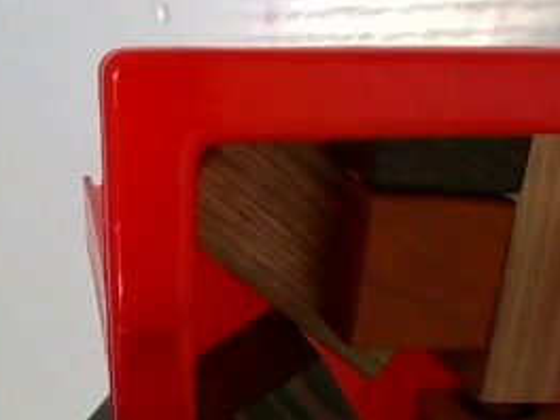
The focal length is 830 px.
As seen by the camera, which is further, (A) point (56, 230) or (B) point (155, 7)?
(A) point (56, 230)

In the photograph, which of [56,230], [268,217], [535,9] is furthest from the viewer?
[56,230]

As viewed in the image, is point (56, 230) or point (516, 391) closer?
point (516, 391)

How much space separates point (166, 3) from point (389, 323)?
0.14m

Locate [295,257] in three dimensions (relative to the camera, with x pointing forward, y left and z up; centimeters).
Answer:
(16.4, -0.3, -1.0)

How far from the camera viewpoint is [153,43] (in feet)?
0.84

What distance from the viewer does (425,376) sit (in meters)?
0.20

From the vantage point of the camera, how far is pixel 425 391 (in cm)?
19.6

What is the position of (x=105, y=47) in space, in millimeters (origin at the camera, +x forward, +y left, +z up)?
(261, 55, 50)

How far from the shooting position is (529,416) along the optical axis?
18.3cm

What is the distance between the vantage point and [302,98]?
95mm

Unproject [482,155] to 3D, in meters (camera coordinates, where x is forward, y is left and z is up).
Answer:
(0.158, -0.037, 0.010)

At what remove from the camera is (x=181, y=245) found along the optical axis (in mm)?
94

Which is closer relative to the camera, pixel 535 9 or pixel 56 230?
pixel 535 9

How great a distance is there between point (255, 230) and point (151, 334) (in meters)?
0.07

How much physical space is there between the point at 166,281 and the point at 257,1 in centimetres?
16.6

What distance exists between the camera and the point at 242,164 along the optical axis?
15.6 cm

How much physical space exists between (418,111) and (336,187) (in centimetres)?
6.4

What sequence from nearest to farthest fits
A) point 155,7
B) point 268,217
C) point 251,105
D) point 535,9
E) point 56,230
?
point 251,105 < point 268,217 < point 535,9 < point 155,7 < point 56,230

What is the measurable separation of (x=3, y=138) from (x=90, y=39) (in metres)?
0.05

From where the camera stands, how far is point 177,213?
0.308 feet

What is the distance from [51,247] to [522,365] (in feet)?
0.55

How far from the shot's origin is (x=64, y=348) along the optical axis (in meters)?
0.28
